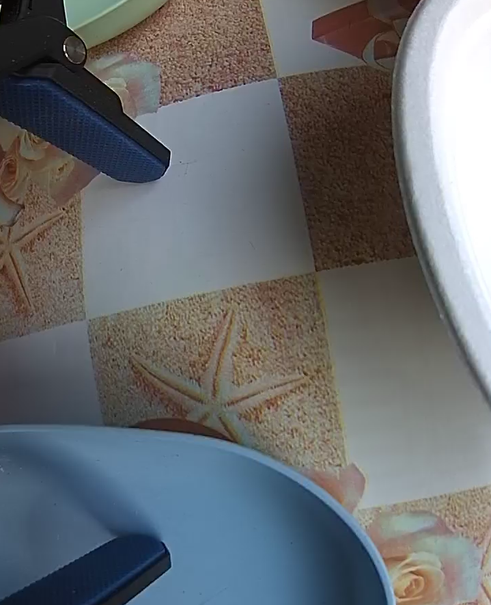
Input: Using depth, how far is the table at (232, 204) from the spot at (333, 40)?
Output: 6.8 cm
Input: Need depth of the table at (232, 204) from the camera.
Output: 11.6 cm
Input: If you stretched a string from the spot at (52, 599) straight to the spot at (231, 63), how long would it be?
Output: 15.5 cm
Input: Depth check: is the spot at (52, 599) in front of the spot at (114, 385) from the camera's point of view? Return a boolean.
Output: True
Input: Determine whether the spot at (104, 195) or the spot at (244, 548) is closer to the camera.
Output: The spot at (244, 548)
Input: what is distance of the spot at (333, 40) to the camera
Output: 11.8 cm
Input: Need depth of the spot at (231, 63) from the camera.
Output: 12.3 cm
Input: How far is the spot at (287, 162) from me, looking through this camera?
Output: 11.5 cm
